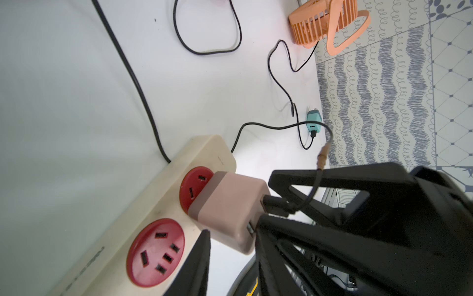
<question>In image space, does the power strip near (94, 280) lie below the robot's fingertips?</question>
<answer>Yes.</answer>
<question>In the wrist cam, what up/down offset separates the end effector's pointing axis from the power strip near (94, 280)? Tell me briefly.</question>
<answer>1.1 cm down.</answer>
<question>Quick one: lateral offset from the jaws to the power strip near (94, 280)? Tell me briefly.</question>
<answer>Around 7.3 cm left.</answer>
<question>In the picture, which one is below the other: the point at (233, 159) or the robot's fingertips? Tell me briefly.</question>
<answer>In the picture, the robot's fingertips are below the point at (233, 159).</answer>
